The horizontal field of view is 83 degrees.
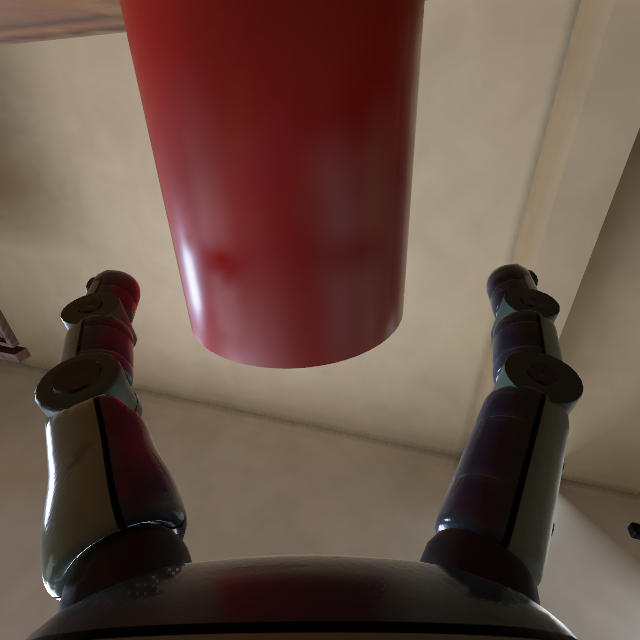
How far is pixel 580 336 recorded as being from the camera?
1873 millimetres

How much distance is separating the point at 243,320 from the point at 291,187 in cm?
3.6

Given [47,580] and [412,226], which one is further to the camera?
[412,226]

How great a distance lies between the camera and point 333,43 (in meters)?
0.066

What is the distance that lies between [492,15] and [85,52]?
196.3 centimetres

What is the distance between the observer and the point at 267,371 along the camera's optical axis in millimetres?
2681

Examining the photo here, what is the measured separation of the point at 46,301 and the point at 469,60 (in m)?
3.432

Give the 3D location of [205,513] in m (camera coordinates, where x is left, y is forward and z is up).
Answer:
(0.721, 2.255, -1.218)

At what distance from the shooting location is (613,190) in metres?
1.195

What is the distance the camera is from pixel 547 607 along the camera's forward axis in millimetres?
1787

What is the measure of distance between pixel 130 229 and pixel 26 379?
222.9 centimetres

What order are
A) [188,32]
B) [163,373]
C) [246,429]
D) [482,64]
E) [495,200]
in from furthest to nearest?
[163,373]
[246,429]
[495,200]
[482,64]
[188,32]

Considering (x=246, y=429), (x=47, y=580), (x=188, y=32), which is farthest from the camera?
(x=246, y=429)

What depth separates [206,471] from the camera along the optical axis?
2514mm

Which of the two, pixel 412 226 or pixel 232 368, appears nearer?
pixel 412 226

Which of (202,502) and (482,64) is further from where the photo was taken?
(202,502)

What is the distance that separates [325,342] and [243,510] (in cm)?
252.3

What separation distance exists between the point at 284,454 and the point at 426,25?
2.555m

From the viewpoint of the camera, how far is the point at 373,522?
2174 mm

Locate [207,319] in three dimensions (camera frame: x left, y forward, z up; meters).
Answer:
(0.032, 0.101, 0.000)

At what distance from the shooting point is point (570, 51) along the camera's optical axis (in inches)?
50.99

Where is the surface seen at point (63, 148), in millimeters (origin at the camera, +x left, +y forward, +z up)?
(1581, 2208, 1057)

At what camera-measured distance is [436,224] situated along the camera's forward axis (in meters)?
1.798
